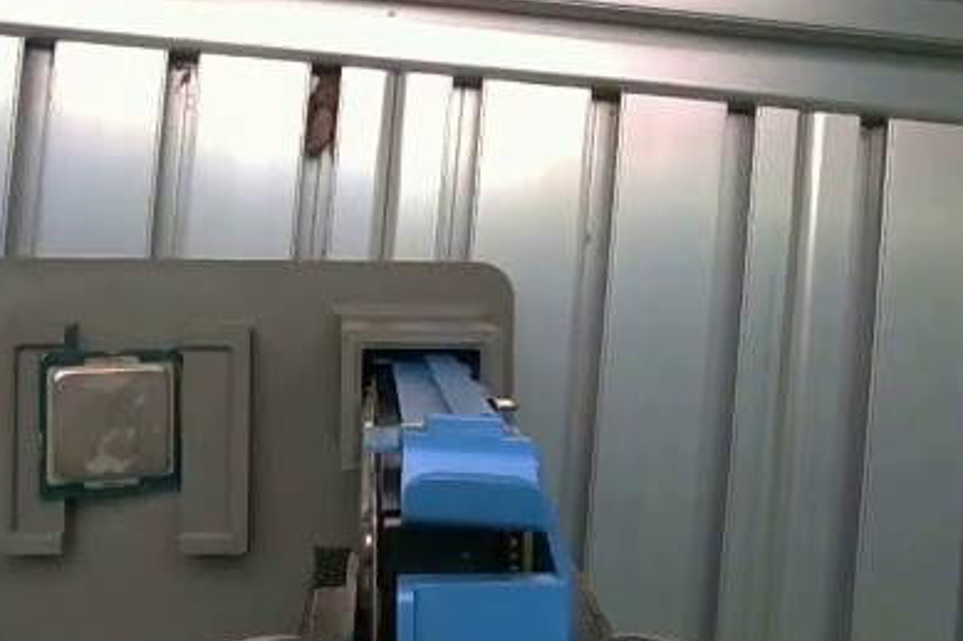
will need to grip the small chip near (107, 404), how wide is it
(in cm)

3.3 centimeters

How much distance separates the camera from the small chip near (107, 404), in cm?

25.0 centimeters

